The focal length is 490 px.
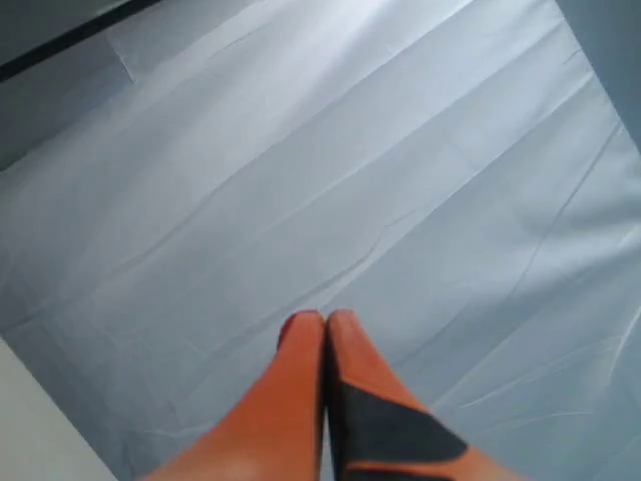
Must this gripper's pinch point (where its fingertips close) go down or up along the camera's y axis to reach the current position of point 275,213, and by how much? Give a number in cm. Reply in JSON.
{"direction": "up", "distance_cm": 3.8}

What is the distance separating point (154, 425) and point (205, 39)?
57.4 centimetres

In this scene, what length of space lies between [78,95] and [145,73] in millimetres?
100

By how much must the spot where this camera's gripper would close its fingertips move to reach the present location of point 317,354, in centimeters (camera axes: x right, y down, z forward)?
(-0.2, -0.6, -2.5)

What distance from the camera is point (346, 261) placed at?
2.530 feet

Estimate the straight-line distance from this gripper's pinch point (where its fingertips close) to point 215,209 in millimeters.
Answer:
643

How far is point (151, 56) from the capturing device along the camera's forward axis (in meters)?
0.737

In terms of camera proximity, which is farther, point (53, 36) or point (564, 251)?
point (564, 251)

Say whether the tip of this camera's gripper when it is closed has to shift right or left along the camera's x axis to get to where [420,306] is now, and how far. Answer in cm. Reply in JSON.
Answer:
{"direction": "right", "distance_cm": 15.9}

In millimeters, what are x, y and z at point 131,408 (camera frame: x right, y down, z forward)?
(-270, 274, 716)

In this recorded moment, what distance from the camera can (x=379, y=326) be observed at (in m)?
0.776

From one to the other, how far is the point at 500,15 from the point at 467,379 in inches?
23.46

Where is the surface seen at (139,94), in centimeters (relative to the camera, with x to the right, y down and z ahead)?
(-26.5, -18.2, 73.2)

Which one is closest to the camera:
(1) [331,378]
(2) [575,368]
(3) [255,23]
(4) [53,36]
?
(1) [331,378]

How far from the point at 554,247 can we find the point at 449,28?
0.399 metres

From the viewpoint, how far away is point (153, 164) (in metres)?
0.732

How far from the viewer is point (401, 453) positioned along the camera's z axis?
6.3 centimetres

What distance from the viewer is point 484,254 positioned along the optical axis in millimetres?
807

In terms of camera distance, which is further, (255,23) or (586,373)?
(586,373)

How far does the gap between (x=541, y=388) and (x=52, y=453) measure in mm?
708

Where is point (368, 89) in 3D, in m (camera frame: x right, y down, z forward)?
(0.077, -0.204, 0.783)

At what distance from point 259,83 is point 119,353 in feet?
1.471

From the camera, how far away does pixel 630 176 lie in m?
0.854

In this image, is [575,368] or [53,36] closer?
[53,36]

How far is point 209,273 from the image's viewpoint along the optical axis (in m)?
0.738

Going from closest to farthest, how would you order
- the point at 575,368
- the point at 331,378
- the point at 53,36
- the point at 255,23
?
the point at 331,378 < the point at 53,36 < the point at 255,23 < the point at 575,368

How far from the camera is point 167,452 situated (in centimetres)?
72.4
